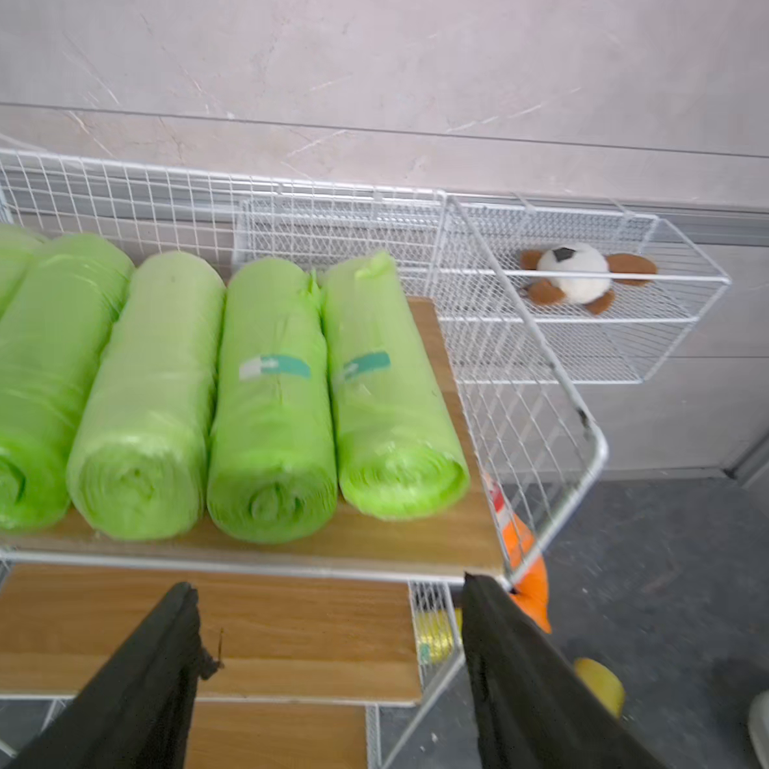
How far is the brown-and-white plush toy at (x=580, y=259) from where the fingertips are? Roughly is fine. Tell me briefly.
Looks like 398 mm.
